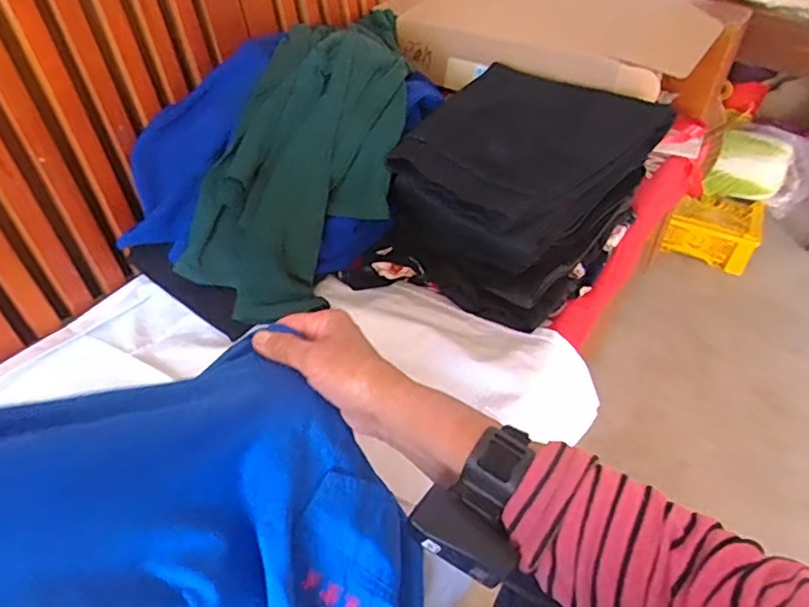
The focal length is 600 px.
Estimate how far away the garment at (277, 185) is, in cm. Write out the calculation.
Edges: (396, 19), (234, 316)
Physical size ~ 38.7 cm
Size in the image = sqrt((396 - 234)**2 + (316 - 19)**2) = 338 px
Distance = focal length * physical size / size in the image = 600 * 38.7 / 338 = 68.7 cm
